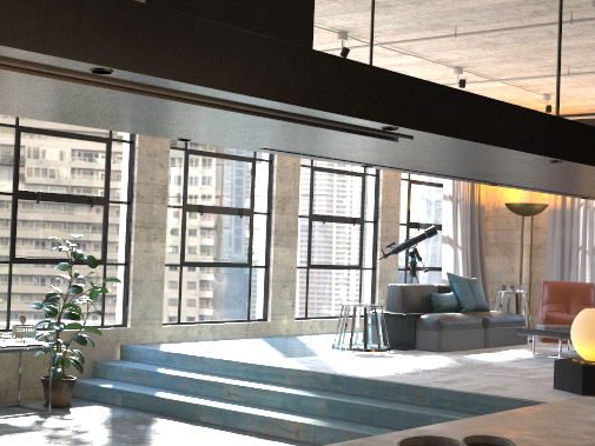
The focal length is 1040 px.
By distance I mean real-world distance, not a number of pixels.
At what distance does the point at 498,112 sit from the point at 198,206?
944cm

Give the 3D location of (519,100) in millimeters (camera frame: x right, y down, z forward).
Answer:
(3039, -1691, 14696)

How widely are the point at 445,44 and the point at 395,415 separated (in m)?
4.47

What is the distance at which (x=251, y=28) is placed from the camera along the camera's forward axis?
158 centimetres

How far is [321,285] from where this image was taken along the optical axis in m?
13.2

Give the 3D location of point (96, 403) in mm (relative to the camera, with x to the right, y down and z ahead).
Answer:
(-1849, 1656, 9486)

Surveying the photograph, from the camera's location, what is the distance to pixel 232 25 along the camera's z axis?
5.08 feet

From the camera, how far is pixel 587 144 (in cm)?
238

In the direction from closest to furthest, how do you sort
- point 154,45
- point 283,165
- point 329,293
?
1. point 154,45
2. point 283,165
3. point 329,293

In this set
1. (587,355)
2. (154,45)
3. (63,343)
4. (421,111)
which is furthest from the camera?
(63,343)

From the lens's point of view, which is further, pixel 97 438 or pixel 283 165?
pixel 283 165

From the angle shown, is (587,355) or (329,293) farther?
(329,293)

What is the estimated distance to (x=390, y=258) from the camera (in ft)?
46.9

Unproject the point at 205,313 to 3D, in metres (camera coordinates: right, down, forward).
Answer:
(-1.02, 1.00, 11.51)

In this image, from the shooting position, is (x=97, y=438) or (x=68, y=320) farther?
(x=68, y=320)

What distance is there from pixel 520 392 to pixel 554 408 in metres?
4.42

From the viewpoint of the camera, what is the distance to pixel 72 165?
9.98 m

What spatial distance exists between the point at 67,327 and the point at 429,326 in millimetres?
4003

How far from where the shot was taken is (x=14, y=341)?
8706 mm

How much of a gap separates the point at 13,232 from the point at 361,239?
18.4 ft

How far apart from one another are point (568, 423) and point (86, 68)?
2.68 meters

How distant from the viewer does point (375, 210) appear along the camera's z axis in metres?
14.1

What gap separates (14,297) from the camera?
9460 millimetres
